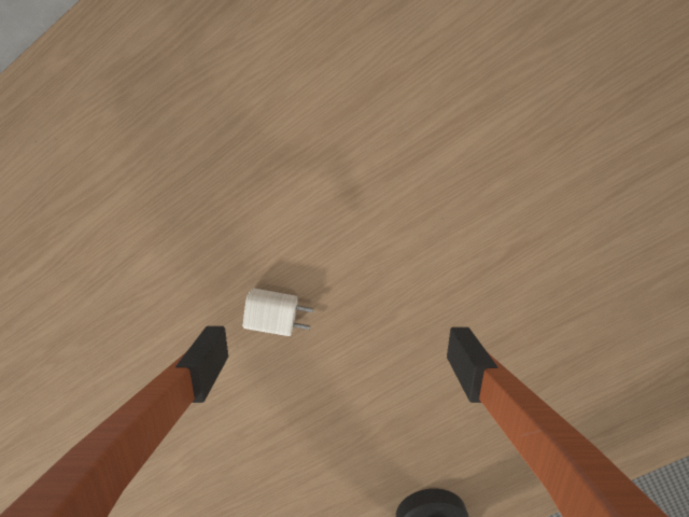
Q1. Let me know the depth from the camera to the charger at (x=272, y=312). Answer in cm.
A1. The charger at (x=272, y=312) sits about 29.3 cm away.

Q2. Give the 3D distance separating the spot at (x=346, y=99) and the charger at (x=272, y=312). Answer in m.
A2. Best guess: 0.196 m.

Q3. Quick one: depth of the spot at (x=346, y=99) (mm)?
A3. Looks like 263 mm.

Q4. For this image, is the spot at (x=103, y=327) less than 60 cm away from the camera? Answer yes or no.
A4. yes

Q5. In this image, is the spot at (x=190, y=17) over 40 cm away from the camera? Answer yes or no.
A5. no

